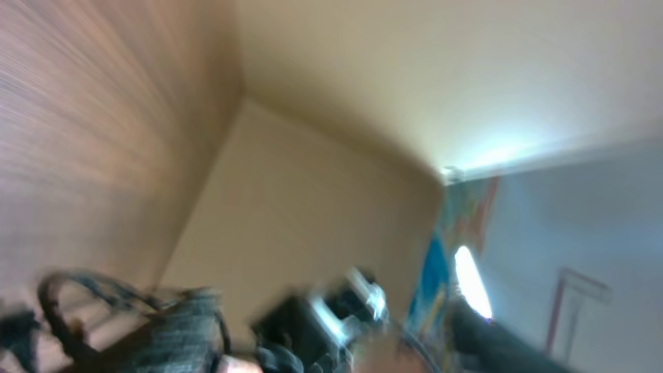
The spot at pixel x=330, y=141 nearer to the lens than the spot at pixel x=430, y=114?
No.

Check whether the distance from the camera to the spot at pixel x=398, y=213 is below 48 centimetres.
No.

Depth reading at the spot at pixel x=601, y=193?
Roughly 212 centimetres from the viewpoint.

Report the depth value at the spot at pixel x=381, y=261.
111 centimetres.

